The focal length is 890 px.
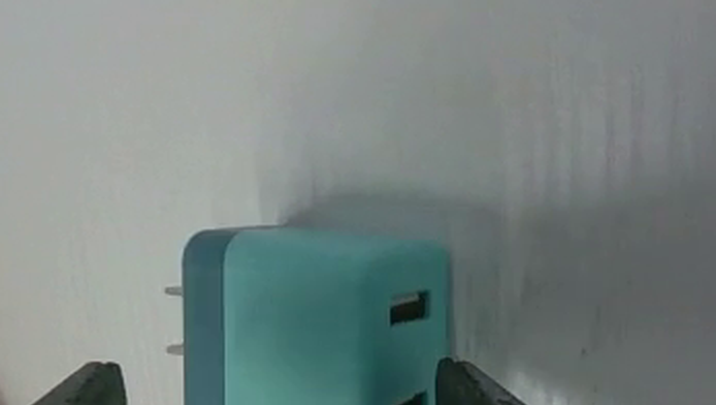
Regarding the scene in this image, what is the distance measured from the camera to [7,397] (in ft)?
0.919

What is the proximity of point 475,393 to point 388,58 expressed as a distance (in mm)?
68

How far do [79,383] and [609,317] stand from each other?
0.084 meters

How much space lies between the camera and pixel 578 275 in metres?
0.148

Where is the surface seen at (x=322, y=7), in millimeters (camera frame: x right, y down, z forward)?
(-7, -37, 172)

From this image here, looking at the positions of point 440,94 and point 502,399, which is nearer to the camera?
point 502,399

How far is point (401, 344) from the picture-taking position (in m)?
0.150

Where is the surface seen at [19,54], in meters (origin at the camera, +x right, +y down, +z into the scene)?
(-0.092, -0.040, 0.240)

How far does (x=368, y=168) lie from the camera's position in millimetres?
172

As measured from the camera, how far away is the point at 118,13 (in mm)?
210

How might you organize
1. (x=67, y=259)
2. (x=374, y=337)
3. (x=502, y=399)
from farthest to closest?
(x=67, y=259), (x=374, y=337), (x=502, y=399)

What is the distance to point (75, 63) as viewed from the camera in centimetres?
22.4

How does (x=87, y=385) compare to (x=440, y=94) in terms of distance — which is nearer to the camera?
(x=87, y=385)

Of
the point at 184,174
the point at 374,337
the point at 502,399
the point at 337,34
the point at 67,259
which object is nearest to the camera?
the point at 502,399

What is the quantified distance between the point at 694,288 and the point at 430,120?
0.052m

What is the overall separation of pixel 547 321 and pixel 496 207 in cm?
2.1

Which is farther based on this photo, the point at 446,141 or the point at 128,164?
the point at 128,164

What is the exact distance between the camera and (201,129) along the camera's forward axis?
0.199 metres

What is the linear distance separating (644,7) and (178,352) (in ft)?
0.443

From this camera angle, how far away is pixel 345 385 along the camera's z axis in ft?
0.477

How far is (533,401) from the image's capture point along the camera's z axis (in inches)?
6.21

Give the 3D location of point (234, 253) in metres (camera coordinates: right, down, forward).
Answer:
(-0.022, 0.009, 0.159)

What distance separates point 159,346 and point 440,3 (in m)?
0.116
